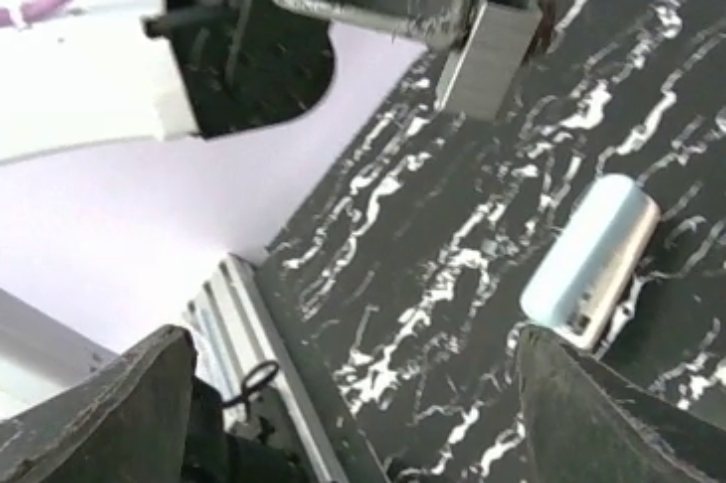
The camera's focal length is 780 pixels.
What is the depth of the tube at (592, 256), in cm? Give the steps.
Physical size ≈ 5.3 cm
Edges: (557, 237), (630, 277)
Apparent size = sqrt((630 - 557)^2 + (277 - 237)^2) = 83 px
Distance from the camera = focal length * physical size / apparent size = 780 * 5.3 / 83 = 49.8 cm
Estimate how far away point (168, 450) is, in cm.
12.7
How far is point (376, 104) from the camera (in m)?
0.81
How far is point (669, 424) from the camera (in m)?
0.09
